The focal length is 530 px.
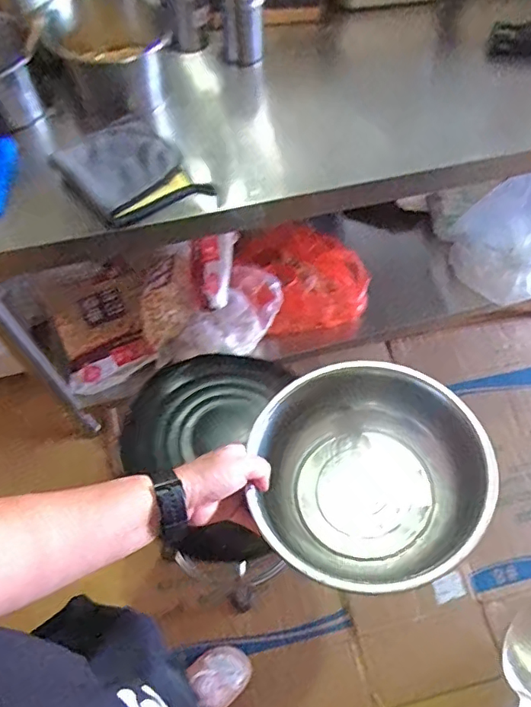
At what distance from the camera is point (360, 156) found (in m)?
1.297

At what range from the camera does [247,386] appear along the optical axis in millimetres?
825

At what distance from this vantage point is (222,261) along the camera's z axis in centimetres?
112.0

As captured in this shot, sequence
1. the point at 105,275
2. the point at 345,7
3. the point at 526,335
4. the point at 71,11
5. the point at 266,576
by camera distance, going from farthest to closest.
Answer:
the point at 526,335
the point at 105,275
the point at 266,576
the point at 345,7
the point at 71,11

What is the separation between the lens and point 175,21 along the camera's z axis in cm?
84.2

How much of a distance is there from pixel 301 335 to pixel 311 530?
88.9 centimetres

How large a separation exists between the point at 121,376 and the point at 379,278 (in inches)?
30.17

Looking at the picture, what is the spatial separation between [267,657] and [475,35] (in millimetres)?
1354

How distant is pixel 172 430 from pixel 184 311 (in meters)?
0.512

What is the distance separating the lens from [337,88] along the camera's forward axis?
1140 mm

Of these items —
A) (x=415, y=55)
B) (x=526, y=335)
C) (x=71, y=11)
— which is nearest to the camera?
(x=71, y=11)

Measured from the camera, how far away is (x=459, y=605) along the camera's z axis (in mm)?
1186

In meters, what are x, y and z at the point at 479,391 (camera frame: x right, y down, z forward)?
(0.586, 0.105, 1.429)

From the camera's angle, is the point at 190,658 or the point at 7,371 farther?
the point at 7,371

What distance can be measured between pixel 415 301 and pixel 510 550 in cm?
71.0

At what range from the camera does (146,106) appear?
831 millimetres

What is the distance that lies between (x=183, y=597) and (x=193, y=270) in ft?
2.462

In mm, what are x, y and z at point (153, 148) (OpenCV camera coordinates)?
(-155, -284, 780)

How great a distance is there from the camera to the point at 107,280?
134.2cm

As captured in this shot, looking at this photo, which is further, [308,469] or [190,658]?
[190,658]

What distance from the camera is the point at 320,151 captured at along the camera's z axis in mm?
1271

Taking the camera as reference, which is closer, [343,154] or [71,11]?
[71,11]

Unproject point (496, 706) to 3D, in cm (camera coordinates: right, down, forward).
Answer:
(49.9, 76.4, 107.1)
